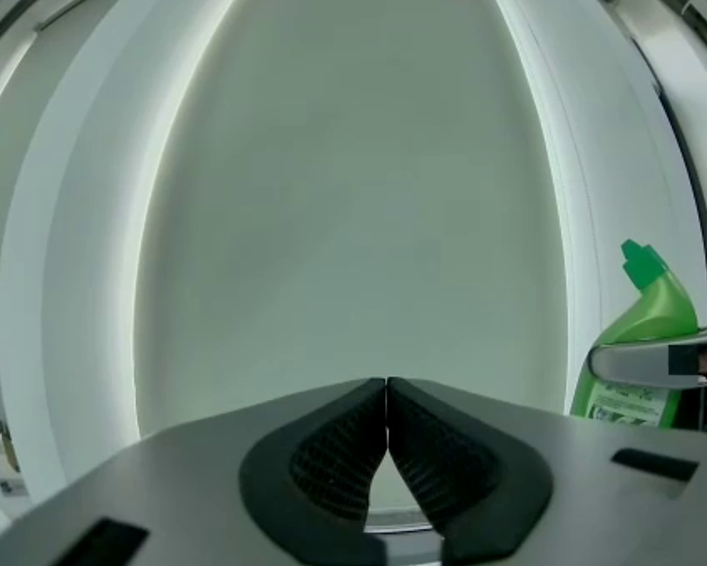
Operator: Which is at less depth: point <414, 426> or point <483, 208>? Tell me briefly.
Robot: That would be point <414, 426>.
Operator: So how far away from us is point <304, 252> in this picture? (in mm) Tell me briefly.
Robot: 395 mm or so.
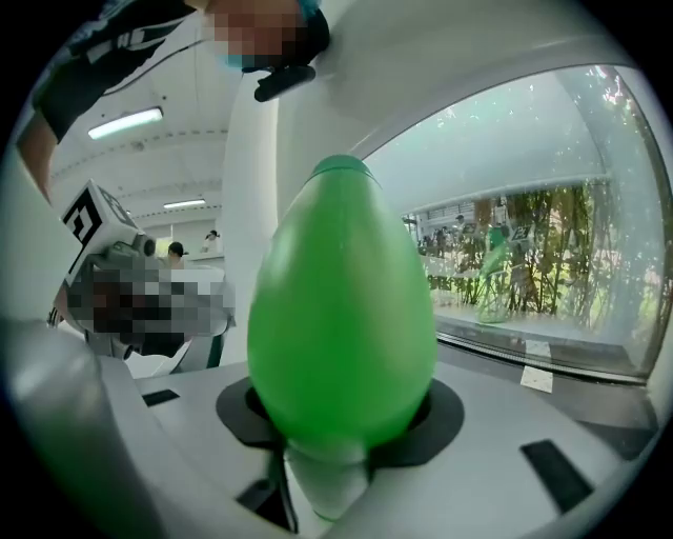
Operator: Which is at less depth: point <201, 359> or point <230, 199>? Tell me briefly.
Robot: That would be point <201, 359>.
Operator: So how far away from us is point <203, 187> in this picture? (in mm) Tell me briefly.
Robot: 3711 mm or so.
